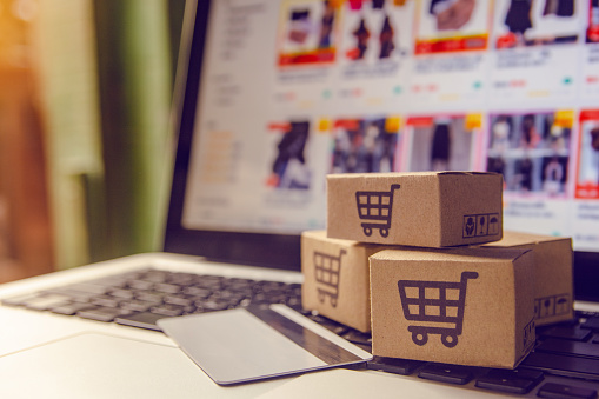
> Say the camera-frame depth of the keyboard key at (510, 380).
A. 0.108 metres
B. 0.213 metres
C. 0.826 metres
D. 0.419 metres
B
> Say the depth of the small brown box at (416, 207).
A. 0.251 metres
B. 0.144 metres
A
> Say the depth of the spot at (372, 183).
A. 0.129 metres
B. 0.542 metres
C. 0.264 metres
C
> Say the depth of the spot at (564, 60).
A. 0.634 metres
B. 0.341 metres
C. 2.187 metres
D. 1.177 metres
B
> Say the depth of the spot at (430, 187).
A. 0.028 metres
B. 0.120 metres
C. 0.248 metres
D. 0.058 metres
C
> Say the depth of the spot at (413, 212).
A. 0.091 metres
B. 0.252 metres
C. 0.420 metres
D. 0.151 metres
B
